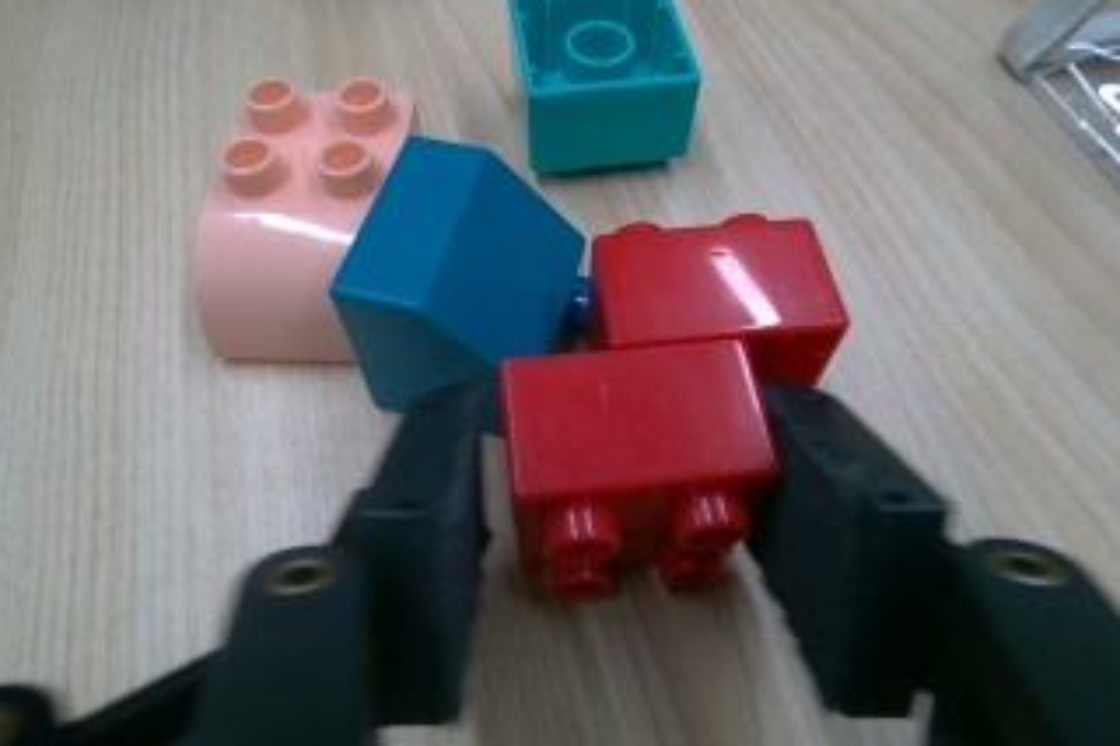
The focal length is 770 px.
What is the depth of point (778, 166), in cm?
15.6
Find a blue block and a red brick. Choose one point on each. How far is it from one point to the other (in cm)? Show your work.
Blue block: at (453, 288), depth: about 10.5 cm
Red brick: at (638, 439), depth: about 9.0 cm
Gap in the image plane: about 3.1 cm
Depth gap = 10.5 - 9.0 = 1.5 cm
Distance = sqrt(gap in the image plane^2 + depth gap^2) = sqrt(3.1^2 + 1.5^2) = 3.4 cm
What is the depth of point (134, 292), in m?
0.14
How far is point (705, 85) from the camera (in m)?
0.17
